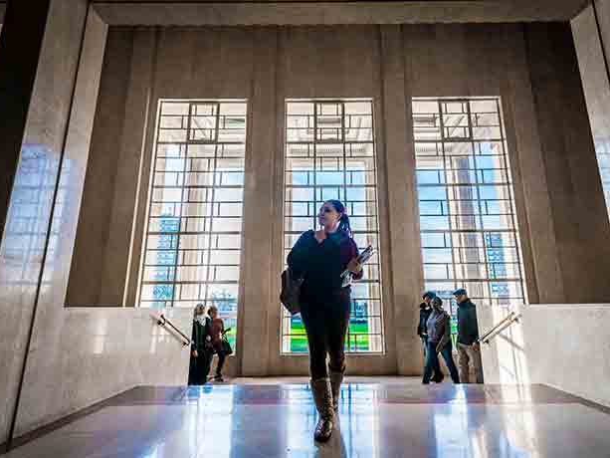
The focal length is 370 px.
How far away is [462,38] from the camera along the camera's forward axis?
1140cm

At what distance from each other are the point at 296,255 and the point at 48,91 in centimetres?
226

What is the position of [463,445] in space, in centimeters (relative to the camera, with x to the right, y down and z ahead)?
(95, 129, 217)

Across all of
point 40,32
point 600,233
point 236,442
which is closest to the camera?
point 236,442

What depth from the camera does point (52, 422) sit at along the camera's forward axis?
293cm

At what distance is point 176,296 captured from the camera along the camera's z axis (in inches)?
415

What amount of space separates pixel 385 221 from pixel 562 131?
5.97 meters

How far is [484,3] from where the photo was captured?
10.8 feet

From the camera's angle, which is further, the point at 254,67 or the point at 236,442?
the point at 254,67

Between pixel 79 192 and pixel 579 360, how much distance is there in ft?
16.2

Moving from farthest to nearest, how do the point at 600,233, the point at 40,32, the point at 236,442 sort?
1. the point at 600,233
2. the point at 40,32
3. the point at 236,442

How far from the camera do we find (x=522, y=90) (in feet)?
35.6

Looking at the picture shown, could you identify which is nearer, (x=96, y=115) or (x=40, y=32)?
(x=40, y=32)

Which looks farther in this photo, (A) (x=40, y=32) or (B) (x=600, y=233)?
(B) (x=600, y=233)

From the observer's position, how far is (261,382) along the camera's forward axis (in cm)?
852

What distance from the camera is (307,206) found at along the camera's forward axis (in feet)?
35.4

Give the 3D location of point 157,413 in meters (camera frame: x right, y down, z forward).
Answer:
(-1.19, 1.50, 3.09)

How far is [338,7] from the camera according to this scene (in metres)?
3.39

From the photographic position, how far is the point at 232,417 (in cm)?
291

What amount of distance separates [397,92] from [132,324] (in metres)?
9.44

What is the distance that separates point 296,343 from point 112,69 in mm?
9926

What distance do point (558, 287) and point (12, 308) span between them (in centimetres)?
1122

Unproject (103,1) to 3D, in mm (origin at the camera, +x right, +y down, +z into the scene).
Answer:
(-1805, -2049, 3443)
